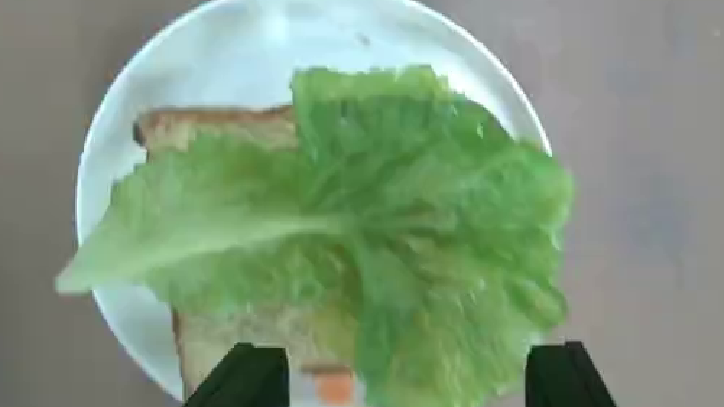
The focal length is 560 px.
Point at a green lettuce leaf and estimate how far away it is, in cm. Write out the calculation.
Pixel: (411, 221)
Endpoints: (179, 152), (563, 315)
Span in pixels = sqrt((563 - 179)**2 + (315 - 152)**2) = 417 px
True span ~ 14.9 cm
Depth = focal length * true span / span in pixels = 560 * 14.9 / 417 = 20.0 cm
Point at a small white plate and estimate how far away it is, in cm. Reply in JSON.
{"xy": [231, 52], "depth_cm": 21.0}
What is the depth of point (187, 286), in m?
0.20
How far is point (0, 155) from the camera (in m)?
0.22
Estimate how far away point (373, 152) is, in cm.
19.7
